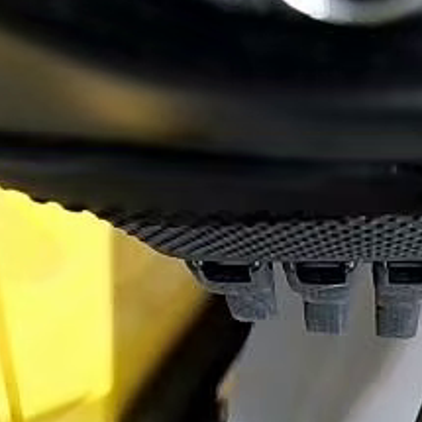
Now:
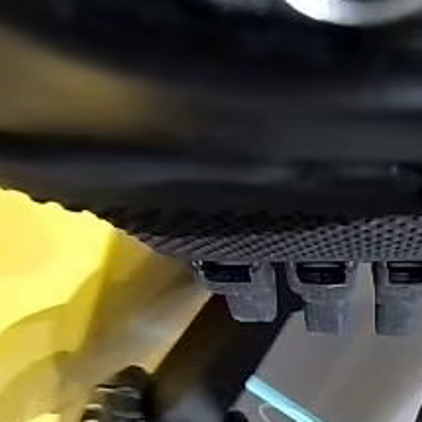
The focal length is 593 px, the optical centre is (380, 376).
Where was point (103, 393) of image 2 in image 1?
hidden
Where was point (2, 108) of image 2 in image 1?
on the gripper
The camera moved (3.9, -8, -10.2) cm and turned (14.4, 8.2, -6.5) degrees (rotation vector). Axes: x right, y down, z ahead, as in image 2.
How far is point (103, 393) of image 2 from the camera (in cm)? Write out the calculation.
In image 1: hidden, so can't triangulate
Estimated depth ≈ 33.9 cm
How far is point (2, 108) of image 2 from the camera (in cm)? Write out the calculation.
In image 1: it moves with the camera, so can't triangulate
Estimated depth ≈ 5.5 cm
